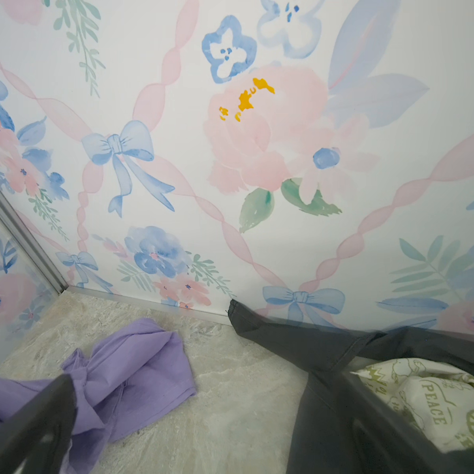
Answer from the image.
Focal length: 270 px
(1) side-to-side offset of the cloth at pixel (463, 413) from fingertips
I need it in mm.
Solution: Right 298 mm.
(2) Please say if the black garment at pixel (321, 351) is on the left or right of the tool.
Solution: Right.
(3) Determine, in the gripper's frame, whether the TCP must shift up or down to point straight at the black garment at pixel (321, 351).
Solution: Down.
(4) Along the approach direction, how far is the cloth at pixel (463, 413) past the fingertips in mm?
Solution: 121 mm.
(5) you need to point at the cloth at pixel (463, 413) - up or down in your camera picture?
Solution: Down.
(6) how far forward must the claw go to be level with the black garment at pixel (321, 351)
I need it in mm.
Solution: 255 mm.
